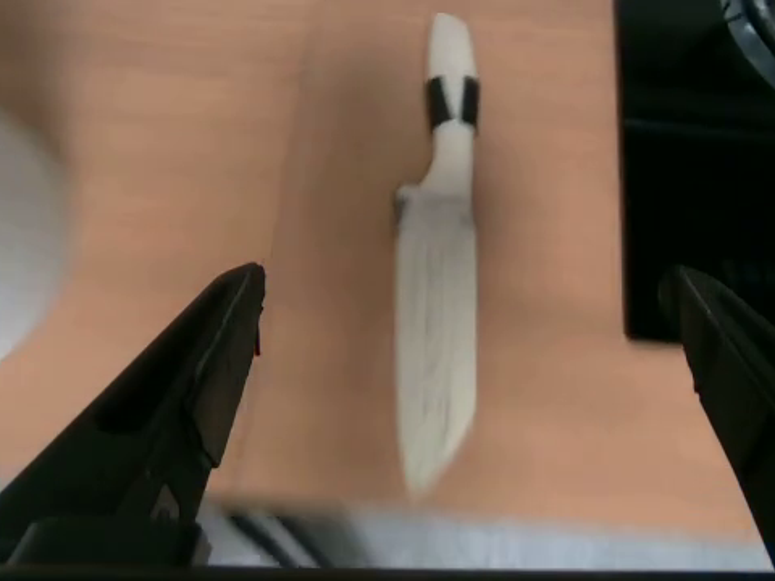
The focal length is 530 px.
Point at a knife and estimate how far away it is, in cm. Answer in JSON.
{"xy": [439, 349], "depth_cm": 28.3}
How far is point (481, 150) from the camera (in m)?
0.342
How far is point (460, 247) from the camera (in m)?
0.304
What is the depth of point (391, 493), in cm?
26.9
